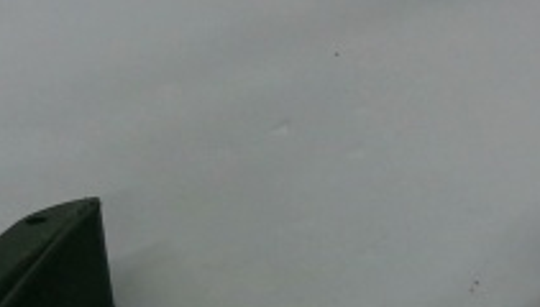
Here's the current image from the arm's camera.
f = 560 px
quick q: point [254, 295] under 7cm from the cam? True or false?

False.

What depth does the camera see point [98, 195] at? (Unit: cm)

11.2cm.

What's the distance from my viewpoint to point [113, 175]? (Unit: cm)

11.4cm.

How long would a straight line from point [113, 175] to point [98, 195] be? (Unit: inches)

0.2in.

